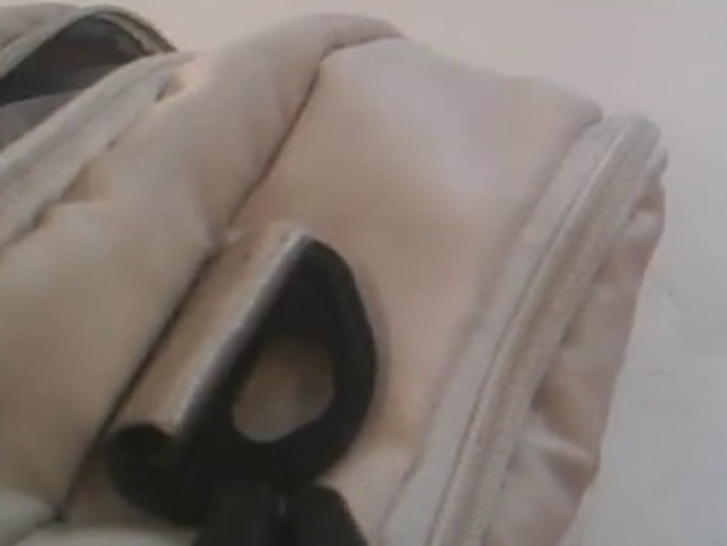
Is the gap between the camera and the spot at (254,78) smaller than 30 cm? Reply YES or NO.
YES.
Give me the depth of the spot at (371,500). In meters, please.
0.14 m.
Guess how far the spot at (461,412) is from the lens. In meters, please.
0.15 m.
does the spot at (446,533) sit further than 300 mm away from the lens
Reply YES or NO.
NO.
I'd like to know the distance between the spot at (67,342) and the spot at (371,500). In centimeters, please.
5 cm.
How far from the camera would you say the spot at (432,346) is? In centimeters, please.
16 cm.
